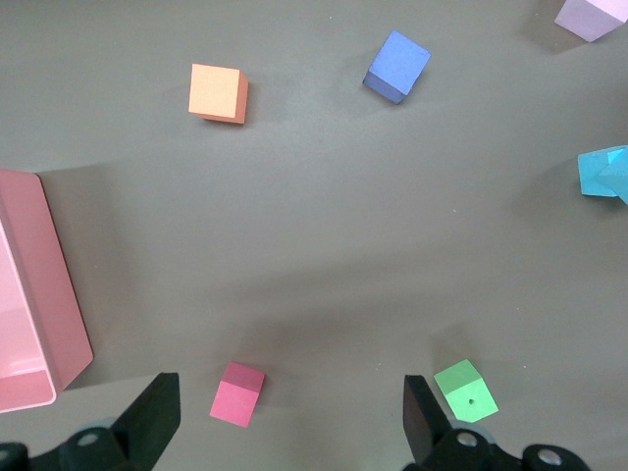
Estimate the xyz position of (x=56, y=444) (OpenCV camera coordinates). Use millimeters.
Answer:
(-433, 341, 627)

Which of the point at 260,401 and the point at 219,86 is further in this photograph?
the point at 260,401

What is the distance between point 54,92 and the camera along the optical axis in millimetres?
538

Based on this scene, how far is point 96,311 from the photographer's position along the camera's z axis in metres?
0.589

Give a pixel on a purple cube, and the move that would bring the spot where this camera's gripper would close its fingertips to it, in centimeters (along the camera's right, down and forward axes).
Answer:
[396,67], offset (11.0, -27.8, 30.9)

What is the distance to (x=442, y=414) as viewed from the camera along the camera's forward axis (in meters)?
0.119

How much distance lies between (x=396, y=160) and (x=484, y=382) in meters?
0.379

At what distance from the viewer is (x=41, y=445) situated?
2.060 feet

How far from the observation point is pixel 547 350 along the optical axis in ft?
1.956

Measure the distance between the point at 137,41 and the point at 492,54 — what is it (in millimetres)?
497

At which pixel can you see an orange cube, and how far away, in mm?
(218, 93), 478 mm

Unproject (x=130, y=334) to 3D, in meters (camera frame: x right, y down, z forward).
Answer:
(-0.293, 0.149, 0.595)

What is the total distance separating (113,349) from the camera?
1.967ft

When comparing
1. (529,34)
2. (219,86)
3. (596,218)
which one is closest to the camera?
(219,86)

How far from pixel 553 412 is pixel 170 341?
628mm

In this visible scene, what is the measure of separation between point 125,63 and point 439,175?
1.560 feet

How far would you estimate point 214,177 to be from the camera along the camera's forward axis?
55.6 centimetres

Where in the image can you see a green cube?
[465, 389]

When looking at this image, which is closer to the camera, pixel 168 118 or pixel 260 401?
pixel 168 118

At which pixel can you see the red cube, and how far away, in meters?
[236,392], 0.546 meters

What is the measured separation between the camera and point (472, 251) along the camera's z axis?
0.572 metres
